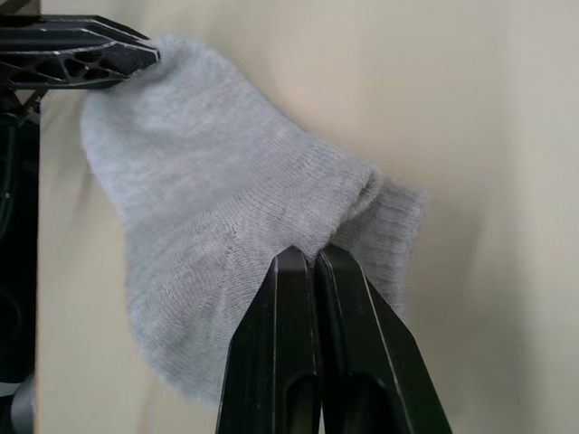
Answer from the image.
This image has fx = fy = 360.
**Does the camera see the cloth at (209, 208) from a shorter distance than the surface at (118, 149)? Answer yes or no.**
yes

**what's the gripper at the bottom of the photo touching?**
a grey knitted fabric item

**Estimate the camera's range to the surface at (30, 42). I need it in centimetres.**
roughly 15.0 cm

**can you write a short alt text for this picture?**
two black robot grippers work on a soft knitted item lying on a pale tabletop.

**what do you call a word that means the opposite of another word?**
an antonym

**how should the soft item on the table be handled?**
pinch it gently and avoid snagging the knit

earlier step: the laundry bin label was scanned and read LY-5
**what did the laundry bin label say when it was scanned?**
LY-5

